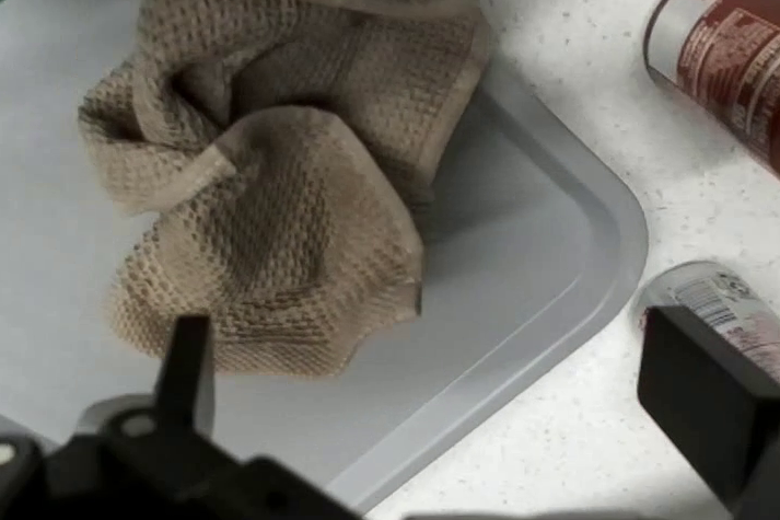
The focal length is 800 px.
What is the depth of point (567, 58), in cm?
32.9
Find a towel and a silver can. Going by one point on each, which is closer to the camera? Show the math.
Towel: at (267, 123), depth ≈ 28.5 cm
Silver can: at (700, 287), depth ≈ 37.8 cm
Compare the depths: 28.5 < 37.8
Answer: towel
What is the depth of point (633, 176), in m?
0.360
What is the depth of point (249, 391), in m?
0.406
